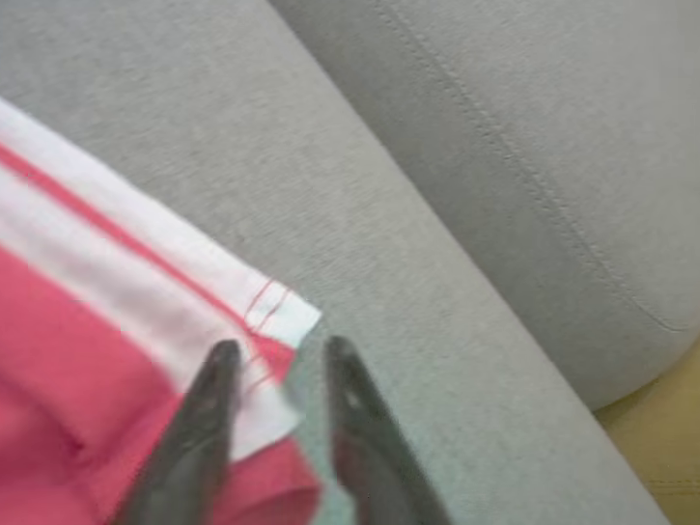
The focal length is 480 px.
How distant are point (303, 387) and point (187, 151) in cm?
9.2

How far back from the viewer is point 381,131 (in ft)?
1.158

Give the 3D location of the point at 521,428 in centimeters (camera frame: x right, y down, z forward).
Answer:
(6.8, 6.6, 19.4)

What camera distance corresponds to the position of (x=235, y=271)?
14.7 cm

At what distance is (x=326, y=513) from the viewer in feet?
0.405

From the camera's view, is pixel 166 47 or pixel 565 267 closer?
pixel 166 47

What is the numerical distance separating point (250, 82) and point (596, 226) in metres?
0.253

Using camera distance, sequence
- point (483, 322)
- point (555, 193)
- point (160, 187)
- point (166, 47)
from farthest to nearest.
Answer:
point (555, 193)
point (483, 322)
point (166, 47)
point (160, 187)

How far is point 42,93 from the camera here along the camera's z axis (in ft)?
0.478

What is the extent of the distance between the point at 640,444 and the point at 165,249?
0.398 meters

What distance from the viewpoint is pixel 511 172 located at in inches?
13.40

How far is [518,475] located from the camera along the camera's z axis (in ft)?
0.589

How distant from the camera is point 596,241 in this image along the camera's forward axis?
34.3 centimetres

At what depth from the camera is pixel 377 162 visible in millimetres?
224

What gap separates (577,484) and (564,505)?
0.048 feet

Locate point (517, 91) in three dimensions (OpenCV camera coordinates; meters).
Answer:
(0.110, -0.114, 0.353)

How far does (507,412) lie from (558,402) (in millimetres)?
39

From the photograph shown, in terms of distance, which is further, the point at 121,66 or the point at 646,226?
the point at 646,226

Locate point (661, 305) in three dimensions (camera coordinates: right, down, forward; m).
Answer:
(0.213, 0.031, 0.357)

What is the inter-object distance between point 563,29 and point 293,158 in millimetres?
299

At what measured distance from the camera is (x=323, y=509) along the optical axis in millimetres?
123

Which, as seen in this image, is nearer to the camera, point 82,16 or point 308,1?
point 82,16

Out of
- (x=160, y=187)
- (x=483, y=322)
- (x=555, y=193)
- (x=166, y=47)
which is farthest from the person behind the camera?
(x=555, y=193)
